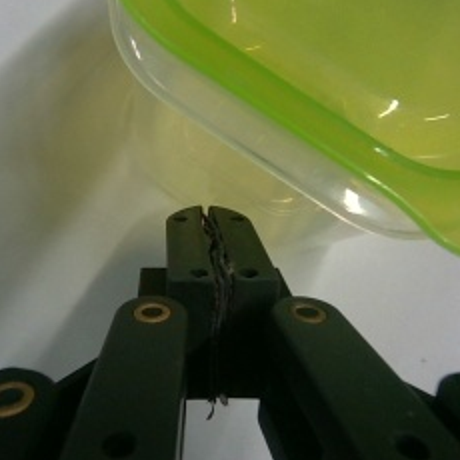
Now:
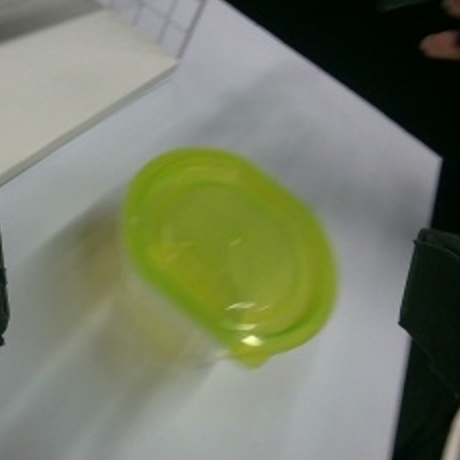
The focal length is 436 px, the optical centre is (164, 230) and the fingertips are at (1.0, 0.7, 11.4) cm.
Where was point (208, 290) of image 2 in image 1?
[336, 75]
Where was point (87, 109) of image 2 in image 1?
out of view
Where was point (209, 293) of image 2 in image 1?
[337, 80]
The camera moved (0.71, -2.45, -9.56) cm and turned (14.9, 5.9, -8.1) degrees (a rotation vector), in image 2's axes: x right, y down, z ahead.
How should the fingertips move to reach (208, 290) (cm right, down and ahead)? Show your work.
Same point in image 1: (336, 75)
Lens distortion: small
Without the rotation = (336, 75) rotated by (-14.9, -5.9, 8.1) degrees = (290, 217)
Shift in x = 290 - 208 = 82 px
Pixels from centre = 290 - 164 = 126 px
Depth = (focal length * move right - pixels from centre * move ahead) / shift = (436 * 0.71 - 126 * (-9.56)) / 82 = (309.56 - (-1204.56)) / 82 = 1514.12 / 82 = 18.5 cm
Right of the camera = (x - centre x) * depth / focal length = (208 - 164) * 18.5 / 436 = 1.9 cm
Down from the camera = (y - centre y) * depth / focal length = (290 - 230) * 18.5 / 436 = 2.5 cm
Offset = (right, down, depth) - fingertips = (1.9, 2.5, 18.5) - (1.0, 0.7, 11.4) = (0.9, 1.8, 7.1) cm
Would closing now pinch that exact spot? no
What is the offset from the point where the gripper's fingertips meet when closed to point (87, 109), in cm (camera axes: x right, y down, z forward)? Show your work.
Same point in image 1: out of view, so can't triangulate
Depth ≈ 27.9 cm
Right of the camera = (x - centre x) * depth / focal length = (87 - 164) * 27.9 / 436 = -4.9 cm
Down from the camera = (y - centre y) * depth / focal length = (109 - 230) * 27.9 / 436 = -7.7 cm
Offset = (right, down, depth) - fingertips = (-4.9, -7.7, 27.9) - (1.0, 0.7, 11.4) = (-5.9, -8.4, 16.5) cm
Would closing now pinch that exact spot? no
